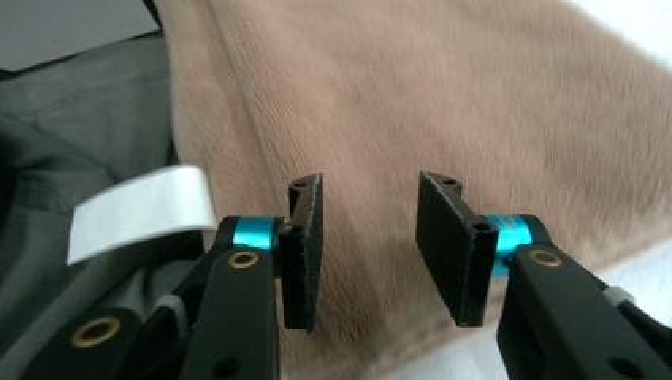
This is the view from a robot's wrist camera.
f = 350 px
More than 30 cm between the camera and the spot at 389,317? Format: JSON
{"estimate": false}

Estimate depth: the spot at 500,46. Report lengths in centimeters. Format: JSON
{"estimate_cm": 19.3}

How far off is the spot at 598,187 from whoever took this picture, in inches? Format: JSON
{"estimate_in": 5.6}

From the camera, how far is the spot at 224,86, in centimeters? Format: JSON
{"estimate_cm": 19.0}

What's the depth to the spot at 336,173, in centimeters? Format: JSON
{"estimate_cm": 15.4}

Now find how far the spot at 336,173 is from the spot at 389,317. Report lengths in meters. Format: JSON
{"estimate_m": 0.064}

